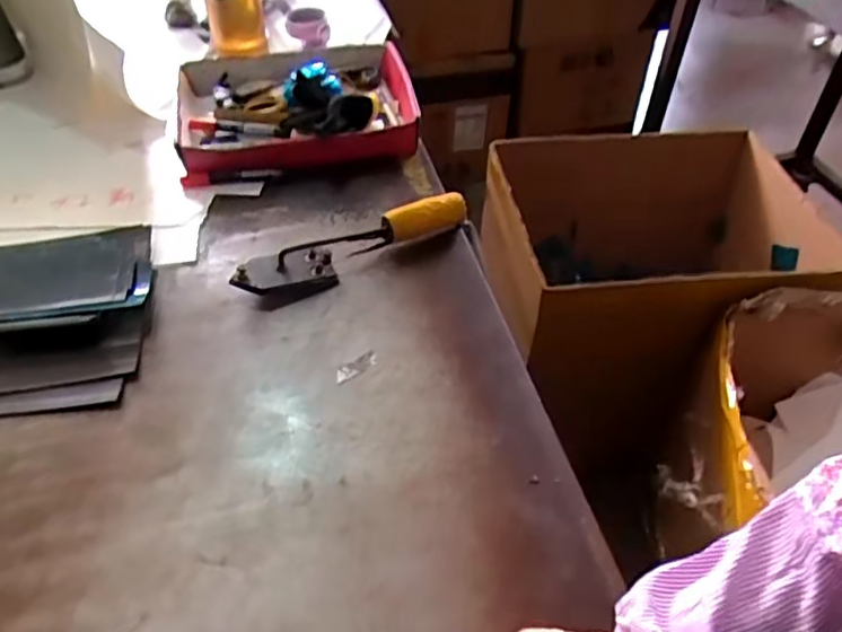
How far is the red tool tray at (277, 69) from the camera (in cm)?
92.9
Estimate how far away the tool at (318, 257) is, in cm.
73.7
